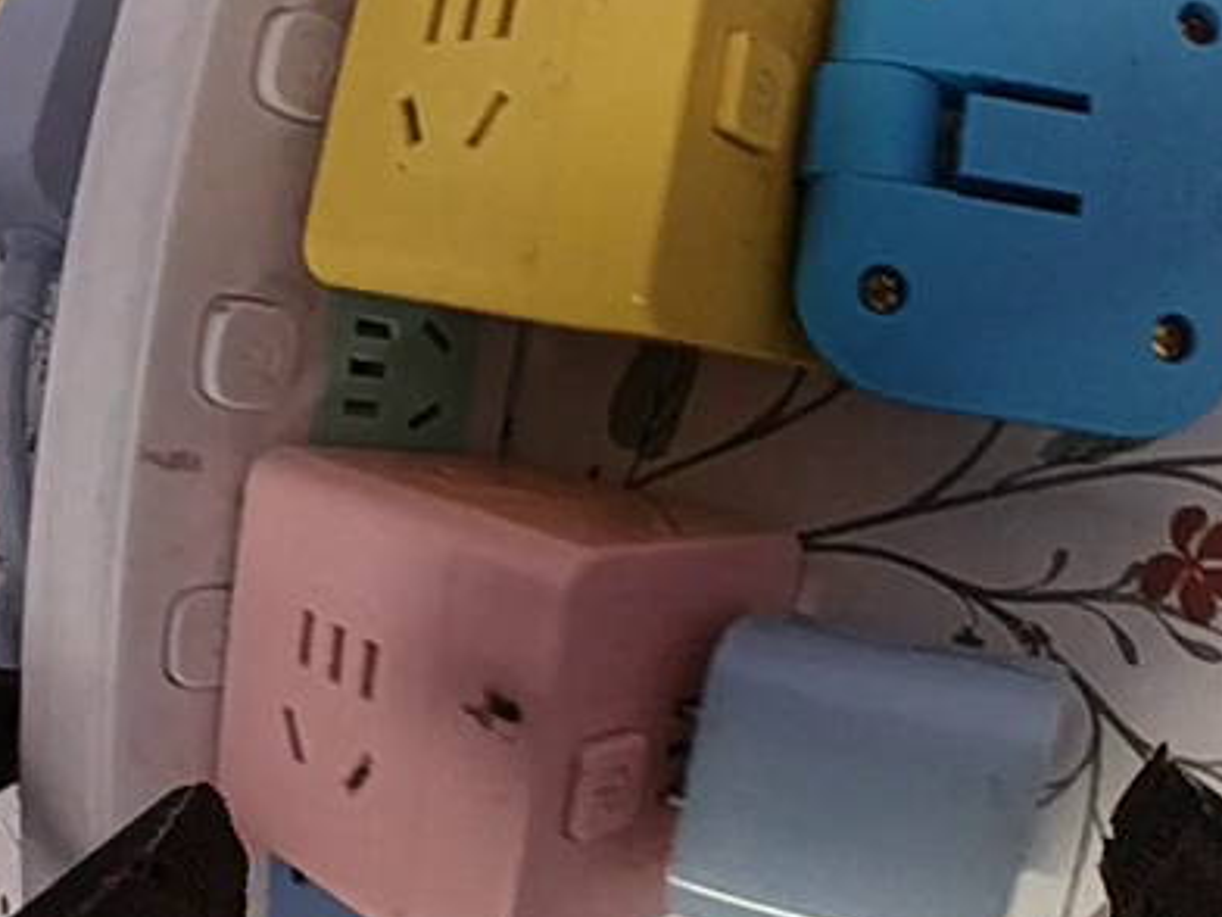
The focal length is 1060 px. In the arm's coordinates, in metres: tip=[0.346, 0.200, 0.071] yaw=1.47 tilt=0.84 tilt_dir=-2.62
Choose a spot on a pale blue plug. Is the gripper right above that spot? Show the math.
Pale blue plug: pixel (861, 800)
Where the gripper would land: (794, 796)
Error right in the image ~ 0.007 m
Error up in the image ~ 0.000 m
Image right, in the arm's axes = (cos(yaw), sin(yaw)) = (cos(1.47), sin(1.47)) = (0.101, 0.995)
Image up, in the arm's axes = (-sin(yaw), cos(yaw)) = (-0.995, 0.101)
Move = error right * image right + error up * image up = 0.007 * (0.101, 0.995) + 0.000 * (-0.995, 0.101) = (0.001, 0.007) m
Goal = tip + move = (0.346, 0.200) + (0.001, 0.007) = (0.347, 0.207) m
Distance to move = sqrt(0.001**2 + 0.007**2) = 0.007 m
Lined up (within 0.02 m)? 0.007 < 0.02, so yes
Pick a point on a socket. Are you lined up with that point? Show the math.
Socket: pixel (176, 191)
Where the gripper would land: (794, 796)
Error right in the image ~ -0.065 m
Error up in the image ~ 0.076 m
Image right, in the arm's axes = (cos(yaw), sin(yaw)) = (cos(1.47), sin(1.47)) = (0.101, 0.995)
Image up, in the arm's axes = (-sin(yaw), cos(yaw)) = (-0.995, 0.101)
Move = error right * image right + error up * image up = -0.065 * (0.101, 0.995) + 0.076 * (-0.995, 0.101) = (-0.082, -0.057) m
Goal = tip + move = (0.346, 0.200) + (-0.082, -0.057) = (0.264, 0.143) m
Distance to move = sqrt((-0.082)**2 + (-0.057)**2) = 0.100 m
Lined up (within 0.02 m)? 0.100 >= 0.02, so no
